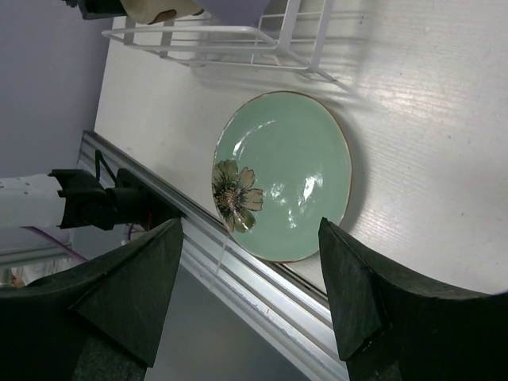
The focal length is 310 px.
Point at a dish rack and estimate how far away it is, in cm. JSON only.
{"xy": [275, 44], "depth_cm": 25.4}
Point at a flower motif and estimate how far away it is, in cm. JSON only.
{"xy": [235, 198], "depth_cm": 41.7}
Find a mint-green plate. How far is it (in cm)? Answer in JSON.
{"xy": [281, 178], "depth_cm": 37.5}
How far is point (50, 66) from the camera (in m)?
0.62
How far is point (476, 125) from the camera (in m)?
0.26
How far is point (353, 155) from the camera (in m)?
0.33
